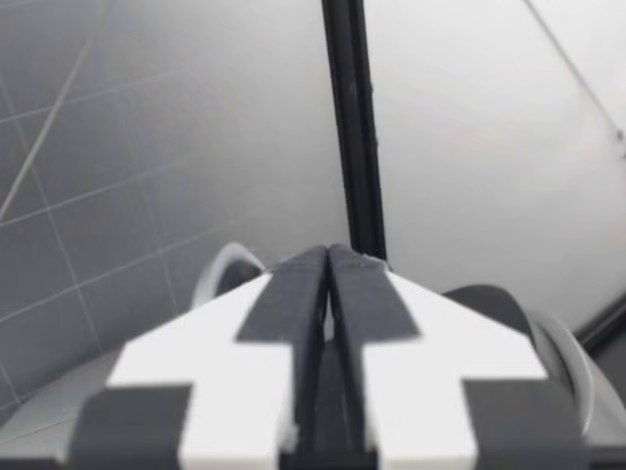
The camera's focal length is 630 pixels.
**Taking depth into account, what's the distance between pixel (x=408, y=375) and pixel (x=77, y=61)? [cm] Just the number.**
29.6

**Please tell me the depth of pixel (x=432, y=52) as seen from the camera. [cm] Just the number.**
44.2

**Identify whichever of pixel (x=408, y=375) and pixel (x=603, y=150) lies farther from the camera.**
pixel (x=603, y=150)

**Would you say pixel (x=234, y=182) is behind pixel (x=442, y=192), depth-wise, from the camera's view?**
No

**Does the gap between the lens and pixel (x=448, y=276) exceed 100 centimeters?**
No

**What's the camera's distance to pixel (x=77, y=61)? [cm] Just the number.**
30.8

